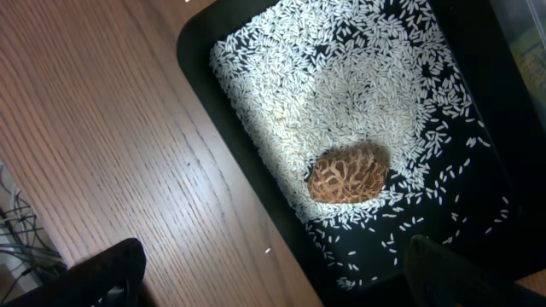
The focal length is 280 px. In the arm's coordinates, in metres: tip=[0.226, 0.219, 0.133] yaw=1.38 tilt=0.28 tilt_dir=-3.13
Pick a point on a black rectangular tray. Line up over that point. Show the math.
Black rectangular tray: at (507, 251)
Going straight down, the gripper lands at: (283, 164)
Offset right in the picture ≈ 0.185 m
Offset up in the picture ≈ -0.067 m
Picture right, in the arm's axes = (cos(yaw), sin(yaw)) = (cos(1.38), sin(1.38)) = (0.190, 0.982)
Picture up, in the arm's axes = (-sin(yaw), cos(yaw)) = (-0.982, 0.190)
Move = offset right × picture right + offset up × picture up = 0.185 × (0.190, 0.982) + (-0.067) × (-0.982, 0.190) = (0.101, 0.169) m
New position = tip + move = (0.226, 0.219) + (0.101, 0.169) = (0.327, 0.388) m
Distance to move = √(0.101² + 0.169²) = 0.197 m
Lined up before moving (within 0.02 m)? 0.197 ≥ 0.02, so no
